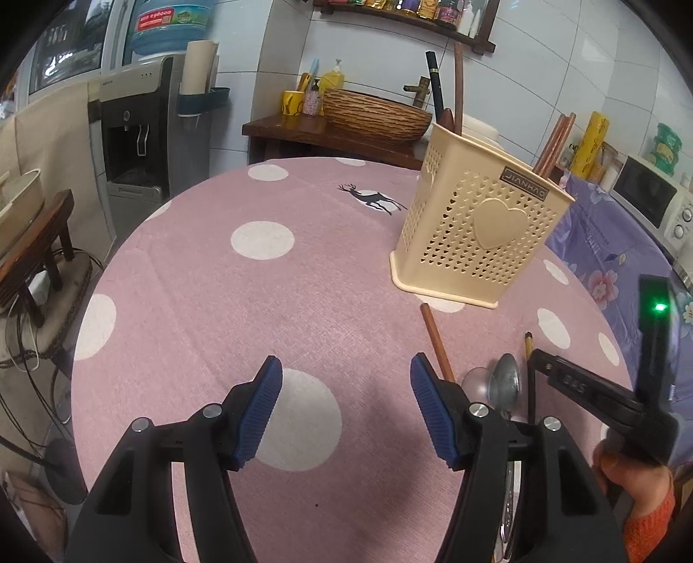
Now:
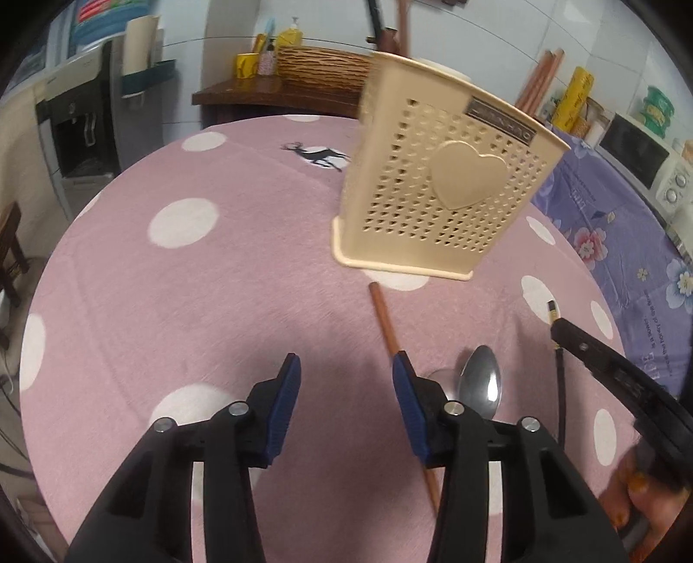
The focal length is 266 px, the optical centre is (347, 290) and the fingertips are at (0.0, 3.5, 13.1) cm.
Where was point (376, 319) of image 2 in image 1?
[427, 331]
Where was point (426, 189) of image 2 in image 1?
[469, 233]
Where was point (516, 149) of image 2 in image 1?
[534, 204]
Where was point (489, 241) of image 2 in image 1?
[512, 275]
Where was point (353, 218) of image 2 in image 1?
[414, 252]
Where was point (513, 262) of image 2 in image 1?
[531, 297]
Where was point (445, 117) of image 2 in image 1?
[486, 181]
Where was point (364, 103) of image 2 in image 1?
[428, 165]
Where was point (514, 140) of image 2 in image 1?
[533, 197]
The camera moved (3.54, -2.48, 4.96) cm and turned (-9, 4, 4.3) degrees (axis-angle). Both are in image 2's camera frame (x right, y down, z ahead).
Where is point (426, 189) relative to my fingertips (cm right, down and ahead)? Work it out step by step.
In image 1: (469, 233)
Lens distortion: too large to triangulate
Depth: about 15.4 cm
Right of the camera: about 5.0 cm
Down from the camera: about -6.4 cm
From the fingertips = (right, down, depth) - fingertips = (5.0, -6.4, 15.4) - (0.0, 3.5, 13.1) = (5.0, -9.9, 2.3) cm
Between the fingers? no
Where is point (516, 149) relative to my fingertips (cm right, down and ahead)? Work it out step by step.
In image 1: (534, 204)
Lens distortion: too large to triangulate
Depth: about 12.3 cm
Right of the camera: about 10.5 cm
Down from the camera: about -8.8 cm
From the fingertips = (right, down, depth) - fingertips = (10.5, -8.8, 12.3) - (0.0, 3.5, 13.1) = (10.5, -12.3, -0.8) cm
Between the fingers? no
